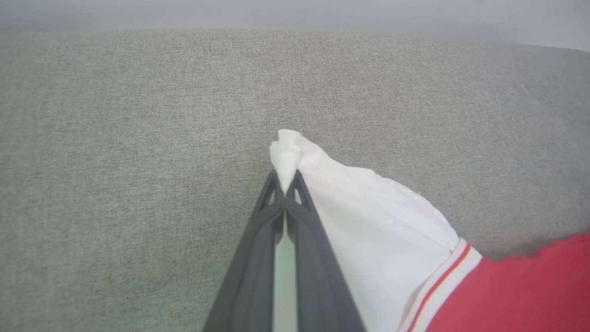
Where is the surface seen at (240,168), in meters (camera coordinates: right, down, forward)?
(-0.037, 0.007, 0.156)

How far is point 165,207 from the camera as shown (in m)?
0.14

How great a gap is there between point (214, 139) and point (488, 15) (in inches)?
22.02

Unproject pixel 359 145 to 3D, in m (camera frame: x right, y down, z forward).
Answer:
(0.053, -0.010, 0.180)

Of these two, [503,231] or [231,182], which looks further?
[503,231]

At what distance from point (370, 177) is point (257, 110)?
0.10m

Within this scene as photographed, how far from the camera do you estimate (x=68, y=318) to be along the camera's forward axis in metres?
0.11

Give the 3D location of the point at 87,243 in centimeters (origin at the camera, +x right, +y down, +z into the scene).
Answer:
(-11.9, 5.0, 12.4)

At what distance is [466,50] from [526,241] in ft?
0.72

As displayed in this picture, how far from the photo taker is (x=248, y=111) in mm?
174

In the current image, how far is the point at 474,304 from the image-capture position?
0.497 feet

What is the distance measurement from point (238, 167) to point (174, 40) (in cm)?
13.2

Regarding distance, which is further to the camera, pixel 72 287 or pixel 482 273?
pixel 482 273

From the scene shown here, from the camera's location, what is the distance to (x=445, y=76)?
23.5 cm

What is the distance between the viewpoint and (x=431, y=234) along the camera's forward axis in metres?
0.16

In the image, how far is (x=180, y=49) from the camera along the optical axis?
19.0 cm

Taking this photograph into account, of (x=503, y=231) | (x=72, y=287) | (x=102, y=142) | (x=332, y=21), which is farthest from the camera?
(x=332, y=21)

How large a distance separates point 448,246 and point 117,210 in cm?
22.5

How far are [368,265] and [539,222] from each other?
0.577ft

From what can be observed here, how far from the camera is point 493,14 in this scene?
0.41 m

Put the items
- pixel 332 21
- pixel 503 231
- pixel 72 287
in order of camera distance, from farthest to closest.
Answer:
pixel 332 21, pixel 503 231, pixel 72 287

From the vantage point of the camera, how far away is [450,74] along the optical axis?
23.8cm
